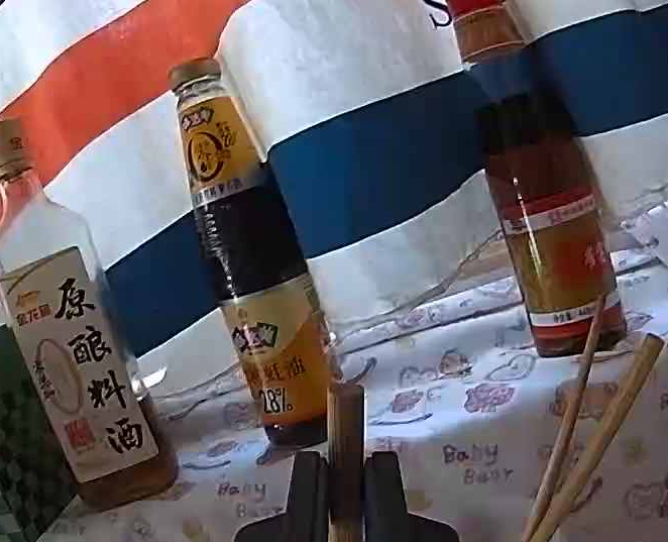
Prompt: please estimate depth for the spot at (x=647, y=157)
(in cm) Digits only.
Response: 33

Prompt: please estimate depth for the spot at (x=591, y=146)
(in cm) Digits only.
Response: 34

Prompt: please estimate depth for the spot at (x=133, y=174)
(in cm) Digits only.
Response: 39

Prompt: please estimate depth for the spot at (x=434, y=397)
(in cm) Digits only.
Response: 37

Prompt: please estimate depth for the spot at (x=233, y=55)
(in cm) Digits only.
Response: 34

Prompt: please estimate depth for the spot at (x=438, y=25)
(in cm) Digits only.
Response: 39

